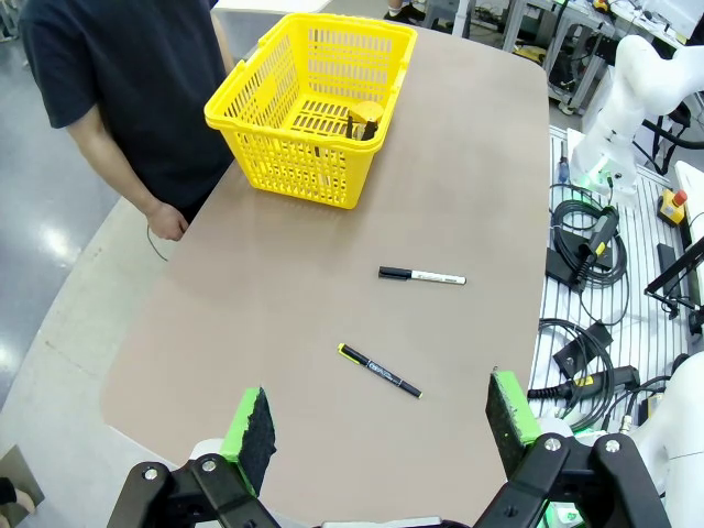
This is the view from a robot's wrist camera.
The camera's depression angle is 61°.
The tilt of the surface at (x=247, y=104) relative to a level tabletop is 83°.
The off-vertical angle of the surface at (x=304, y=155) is 8°.
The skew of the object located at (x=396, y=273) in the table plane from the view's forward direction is 88°.
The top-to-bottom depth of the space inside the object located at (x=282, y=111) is 7 in.
